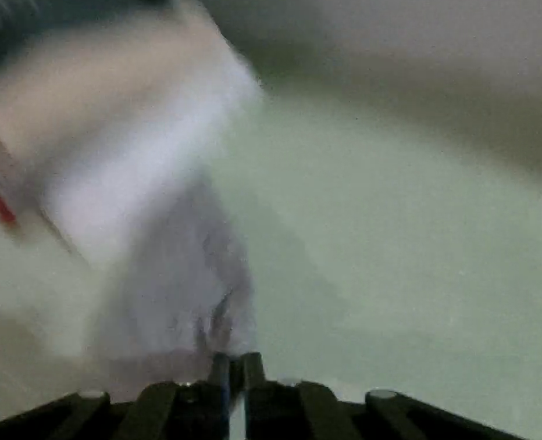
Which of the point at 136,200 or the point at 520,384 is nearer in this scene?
the point at 520,384

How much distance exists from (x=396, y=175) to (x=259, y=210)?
10.1cm

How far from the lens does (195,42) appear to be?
0.920ft

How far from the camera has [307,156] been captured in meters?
0.330

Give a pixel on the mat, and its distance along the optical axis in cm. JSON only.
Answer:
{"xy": [405, 259], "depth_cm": 25.0}

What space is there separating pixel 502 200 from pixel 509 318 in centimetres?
9.5

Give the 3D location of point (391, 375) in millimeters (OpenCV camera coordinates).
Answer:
(61, 76, 201)

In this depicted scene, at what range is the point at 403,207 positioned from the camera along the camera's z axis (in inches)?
10.99

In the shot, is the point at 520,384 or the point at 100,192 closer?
the point at 520,384

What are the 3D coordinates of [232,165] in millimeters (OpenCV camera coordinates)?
(-30, -42, 335)

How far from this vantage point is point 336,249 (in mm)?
263

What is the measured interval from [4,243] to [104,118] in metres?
0.170

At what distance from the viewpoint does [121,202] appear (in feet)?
0.909

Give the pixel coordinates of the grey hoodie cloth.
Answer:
(184, 293)

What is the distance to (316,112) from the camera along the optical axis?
1.222 ft

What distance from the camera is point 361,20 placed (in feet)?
1.236

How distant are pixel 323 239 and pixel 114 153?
5.88 inches

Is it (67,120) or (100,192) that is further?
(100,192)

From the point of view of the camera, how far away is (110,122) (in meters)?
0.249
